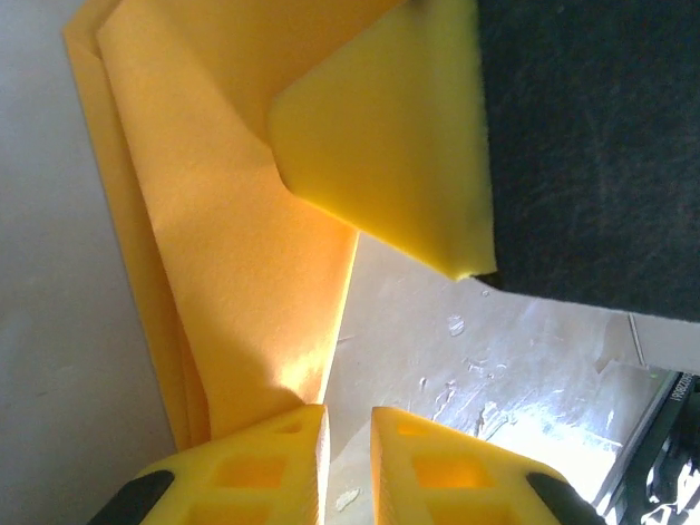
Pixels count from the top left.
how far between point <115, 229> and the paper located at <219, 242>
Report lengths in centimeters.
1.6 cm
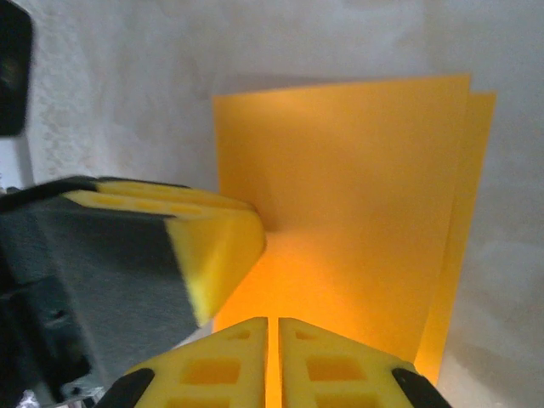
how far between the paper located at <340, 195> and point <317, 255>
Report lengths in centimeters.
2.4 cm
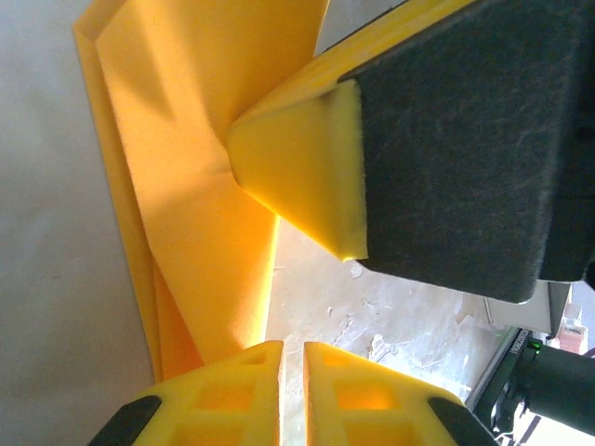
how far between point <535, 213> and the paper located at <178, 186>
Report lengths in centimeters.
7.2 cm
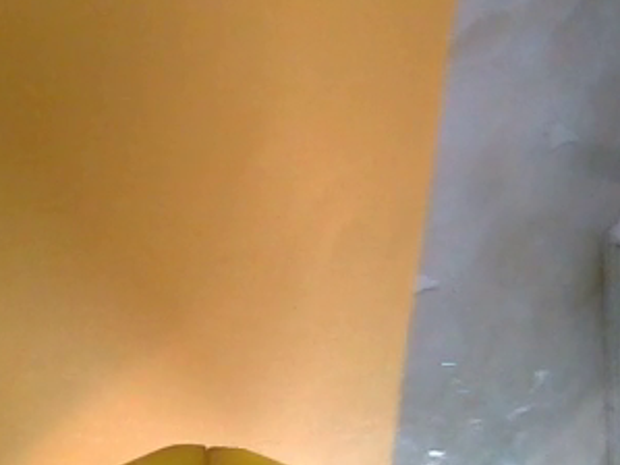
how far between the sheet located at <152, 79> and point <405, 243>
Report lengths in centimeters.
6.9 cm
